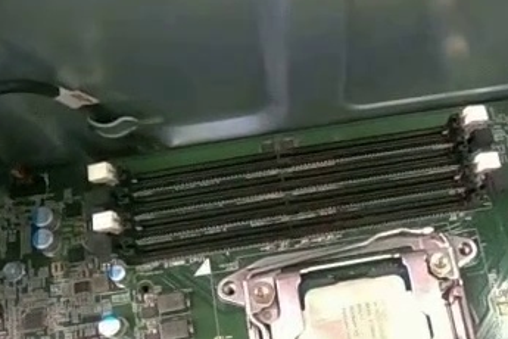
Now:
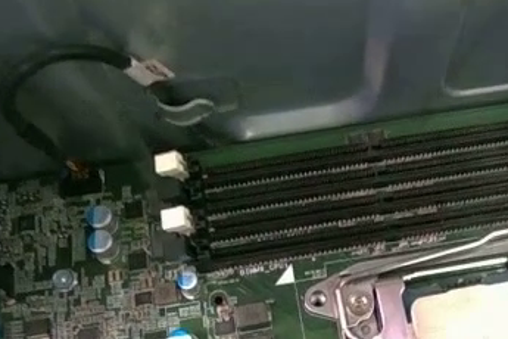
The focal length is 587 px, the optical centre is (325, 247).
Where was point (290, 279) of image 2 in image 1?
[207, 271]
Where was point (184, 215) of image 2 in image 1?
[112, 218]
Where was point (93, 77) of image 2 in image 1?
[28, 103]
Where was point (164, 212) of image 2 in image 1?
[95, 216]
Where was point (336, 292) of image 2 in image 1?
[243, 283]
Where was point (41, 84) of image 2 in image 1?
out of view
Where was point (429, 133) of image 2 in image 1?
[332, 142]
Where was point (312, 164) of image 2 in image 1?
[229, 170]
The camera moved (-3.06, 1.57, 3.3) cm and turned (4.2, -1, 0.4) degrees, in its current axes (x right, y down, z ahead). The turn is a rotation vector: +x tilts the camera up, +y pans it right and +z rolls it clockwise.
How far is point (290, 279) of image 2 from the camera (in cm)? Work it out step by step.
In image 1: (207, 271)
Lens distortion: small
Without the rotation = (207, 271) rotated by (-4.2, 1, -0.4) degrees = (217, 315)
Parallax in x = 217 - 290 = -73 px
Pixels from centre = 217 - 325 = -108 px
Depth = (focal length * move right - pixels from centre * move ahead) / parallax = (587 * (-3.06) - (-108) * 3.3) / (-73) = (-1796.22 - (-356.4)) / (-73) = -1439.82 / (-73) = 19.7 cm
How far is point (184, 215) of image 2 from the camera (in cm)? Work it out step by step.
In image 1: (112, 218)
Lens distortion: small
Without the rotation = (112, 218) rotated by (-4.2, 1, -0.4) degrees = (124, 263)
Parallax in x = 124 - 184 = -60 px
Pixels from centre = 124 - 325 = -201 px
Depth = (focal length * move right - pixels from centre * move ahead) / parallax = (587 * (-3.06) - (-201) * 3.3) / (-60) = (-1796.22 - (-663.3)) / (-60) = -1132.92 / (-60) = 18.9 cm
